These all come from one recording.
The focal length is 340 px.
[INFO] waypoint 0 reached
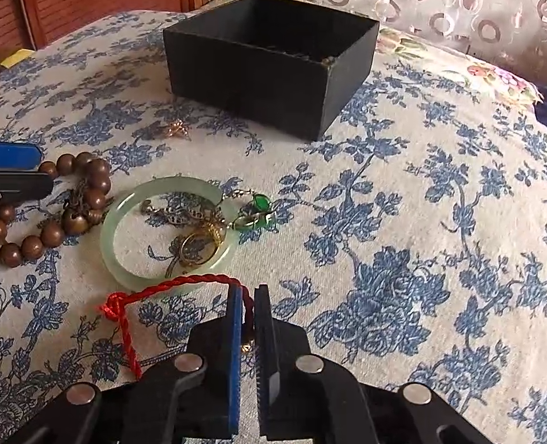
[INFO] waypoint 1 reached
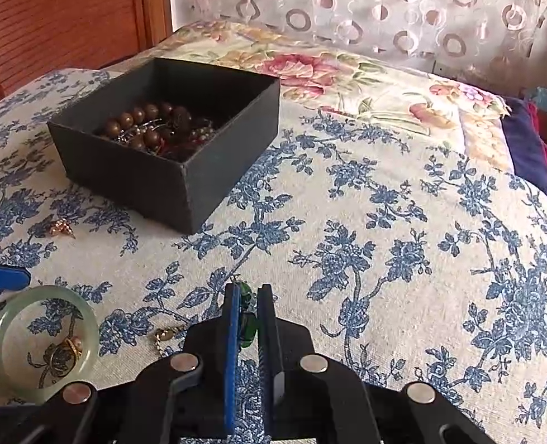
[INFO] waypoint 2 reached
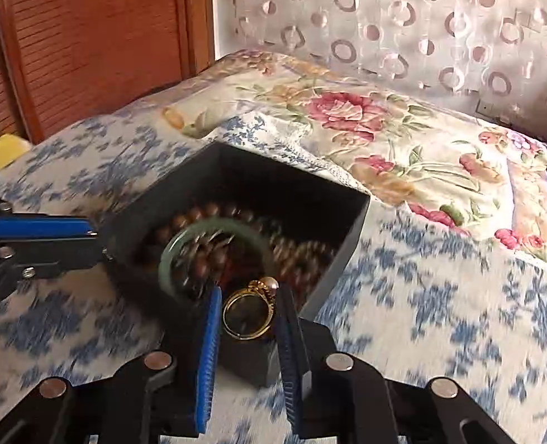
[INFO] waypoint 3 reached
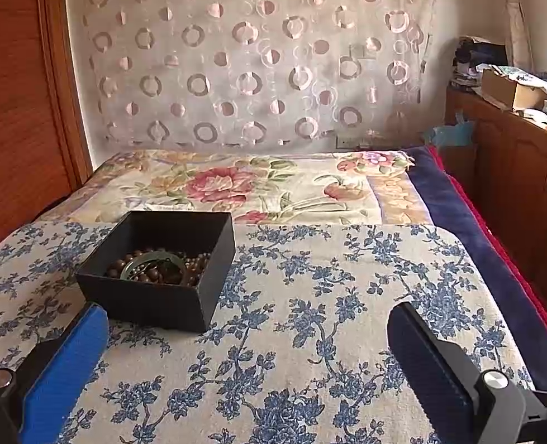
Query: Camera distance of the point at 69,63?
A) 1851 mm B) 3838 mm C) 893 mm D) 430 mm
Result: A)
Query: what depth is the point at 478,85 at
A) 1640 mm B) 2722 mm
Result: A)
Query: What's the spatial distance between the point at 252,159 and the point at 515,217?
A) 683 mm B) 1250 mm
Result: B)
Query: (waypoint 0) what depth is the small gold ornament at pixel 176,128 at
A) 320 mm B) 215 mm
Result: B)
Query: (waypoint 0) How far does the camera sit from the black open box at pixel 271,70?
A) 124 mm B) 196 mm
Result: B)
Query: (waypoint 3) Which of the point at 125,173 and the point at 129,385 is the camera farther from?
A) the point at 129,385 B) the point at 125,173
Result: B)
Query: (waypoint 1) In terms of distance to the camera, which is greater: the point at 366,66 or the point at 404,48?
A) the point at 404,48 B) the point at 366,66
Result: A)
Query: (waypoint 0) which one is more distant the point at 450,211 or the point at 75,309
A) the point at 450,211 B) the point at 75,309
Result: A)
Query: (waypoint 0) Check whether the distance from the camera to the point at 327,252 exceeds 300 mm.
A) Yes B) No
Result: B)
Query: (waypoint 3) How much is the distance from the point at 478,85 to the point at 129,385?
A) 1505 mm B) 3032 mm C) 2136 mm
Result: C)
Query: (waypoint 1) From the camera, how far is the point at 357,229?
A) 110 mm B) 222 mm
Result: B)
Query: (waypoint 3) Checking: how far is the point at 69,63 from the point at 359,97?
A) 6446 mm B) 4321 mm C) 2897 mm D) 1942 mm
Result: D)
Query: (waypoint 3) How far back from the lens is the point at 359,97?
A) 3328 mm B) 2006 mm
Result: B)
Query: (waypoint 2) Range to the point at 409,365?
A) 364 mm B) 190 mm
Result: B)
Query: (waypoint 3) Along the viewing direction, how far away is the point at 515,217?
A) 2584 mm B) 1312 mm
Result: B)
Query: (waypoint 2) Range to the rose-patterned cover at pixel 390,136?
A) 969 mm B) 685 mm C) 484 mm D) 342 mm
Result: A)
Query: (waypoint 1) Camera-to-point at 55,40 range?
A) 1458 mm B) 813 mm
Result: B)
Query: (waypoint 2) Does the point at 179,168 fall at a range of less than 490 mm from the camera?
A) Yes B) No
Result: A)
